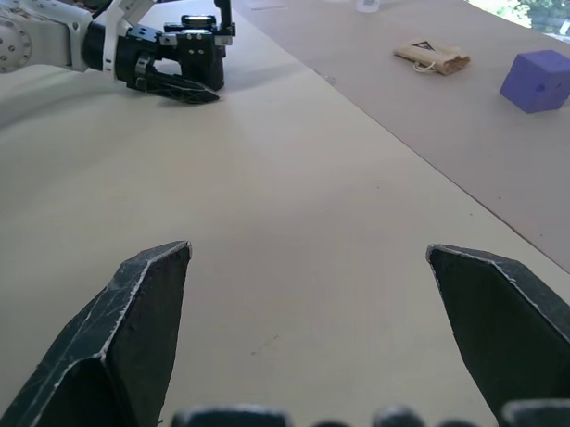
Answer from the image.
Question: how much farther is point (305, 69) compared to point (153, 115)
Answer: Point (305, 69) is 2.7 in farther back.

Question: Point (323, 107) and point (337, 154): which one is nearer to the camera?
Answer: Point (337, 154) is closer to the camera.

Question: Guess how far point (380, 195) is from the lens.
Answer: It's about 11.5 in away.

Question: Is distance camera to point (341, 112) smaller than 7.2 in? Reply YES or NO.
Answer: NO

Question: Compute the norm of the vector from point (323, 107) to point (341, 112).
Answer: My estimate is 0.8 in.

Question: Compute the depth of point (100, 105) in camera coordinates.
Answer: It's 15.6 in away.

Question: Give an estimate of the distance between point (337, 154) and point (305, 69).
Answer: Best guess: 6.9 in.

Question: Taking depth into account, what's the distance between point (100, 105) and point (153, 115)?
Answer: 2.7 in

